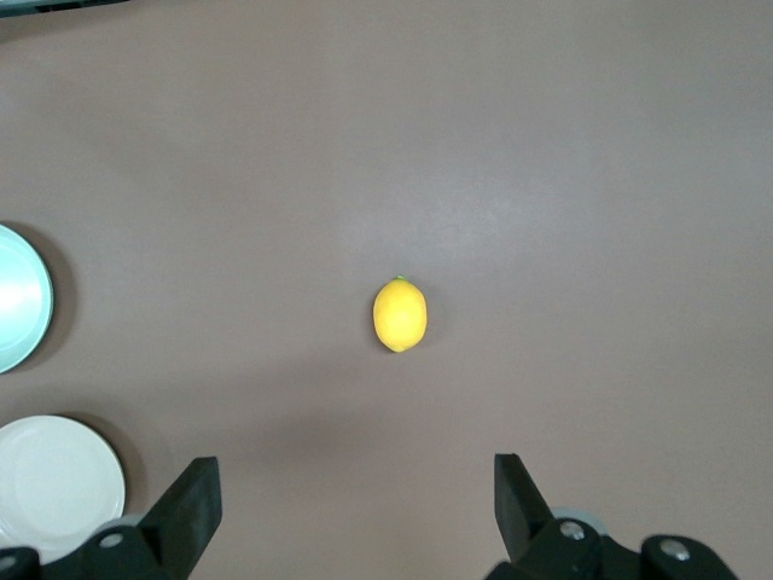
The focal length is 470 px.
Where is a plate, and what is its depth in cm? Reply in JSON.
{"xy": [25, 280], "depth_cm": 59.7}
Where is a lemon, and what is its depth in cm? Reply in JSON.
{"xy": [401, 305], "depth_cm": 55.3}
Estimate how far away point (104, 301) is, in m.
0.606
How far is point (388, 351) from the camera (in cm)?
60.8
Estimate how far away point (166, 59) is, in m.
0.597
